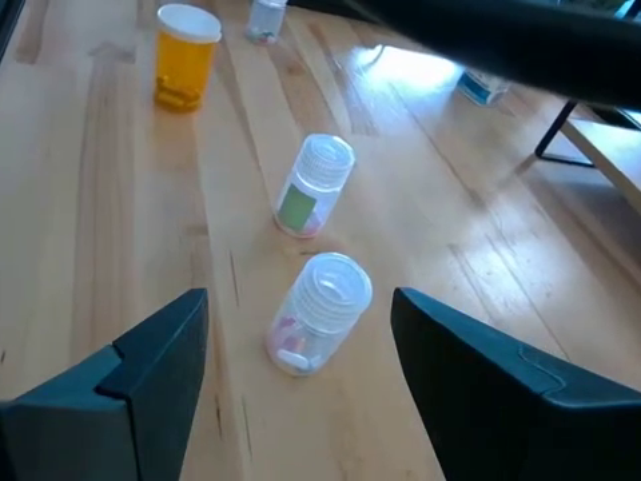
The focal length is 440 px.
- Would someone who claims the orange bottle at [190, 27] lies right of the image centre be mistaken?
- Yes
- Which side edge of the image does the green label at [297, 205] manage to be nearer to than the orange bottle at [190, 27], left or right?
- Right
